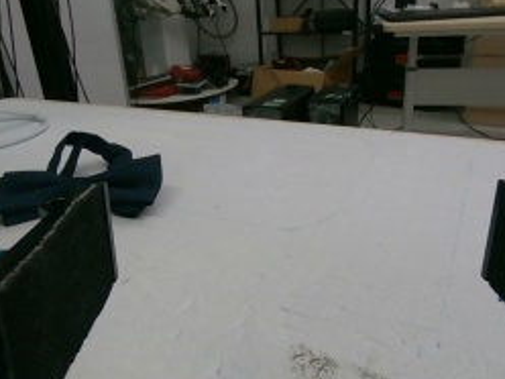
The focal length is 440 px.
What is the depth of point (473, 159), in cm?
34.0
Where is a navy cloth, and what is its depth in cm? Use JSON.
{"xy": [29, 188], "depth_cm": 30.7}
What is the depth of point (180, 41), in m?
3.083
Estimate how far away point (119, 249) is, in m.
0.260
